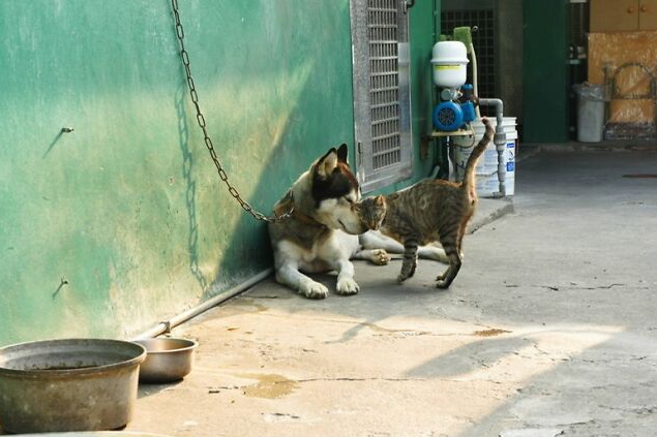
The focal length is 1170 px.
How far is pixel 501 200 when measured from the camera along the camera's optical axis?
1095cm

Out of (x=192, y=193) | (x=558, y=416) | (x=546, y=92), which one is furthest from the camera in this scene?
(x=546, y=92)

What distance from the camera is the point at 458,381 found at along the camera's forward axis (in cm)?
525

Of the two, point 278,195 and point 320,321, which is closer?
point 320,321

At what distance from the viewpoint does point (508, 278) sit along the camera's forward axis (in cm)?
758

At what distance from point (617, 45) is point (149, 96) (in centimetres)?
1265

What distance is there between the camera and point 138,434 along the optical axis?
438cm

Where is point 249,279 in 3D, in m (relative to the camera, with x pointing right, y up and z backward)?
(-0.50, -0.39, -7.50)

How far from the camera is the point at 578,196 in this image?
38.2 ft

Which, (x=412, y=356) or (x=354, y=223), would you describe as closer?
(x=412, y=356)

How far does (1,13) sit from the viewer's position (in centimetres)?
496

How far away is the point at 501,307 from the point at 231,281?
169 cm

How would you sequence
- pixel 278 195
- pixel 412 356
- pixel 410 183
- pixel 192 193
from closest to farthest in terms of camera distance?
1. pixel 412 356
2. pixel 192 193
3. pixel 278 195
4. pixel 410 183

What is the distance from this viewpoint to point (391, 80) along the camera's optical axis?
33.9 feet

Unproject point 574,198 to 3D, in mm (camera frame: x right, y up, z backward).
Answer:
(2425, 194, -11481)

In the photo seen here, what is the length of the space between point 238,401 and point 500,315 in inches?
81.1

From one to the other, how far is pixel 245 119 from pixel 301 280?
1.09m

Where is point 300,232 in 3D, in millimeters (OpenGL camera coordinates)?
(-180, -93, -7537)

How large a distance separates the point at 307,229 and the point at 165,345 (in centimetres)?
213

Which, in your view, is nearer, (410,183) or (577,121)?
(410,183)

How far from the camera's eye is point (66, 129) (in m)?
5.42

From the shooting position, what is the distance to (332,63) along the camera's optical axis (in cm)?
892

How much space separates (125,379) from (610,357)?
93.4 inches
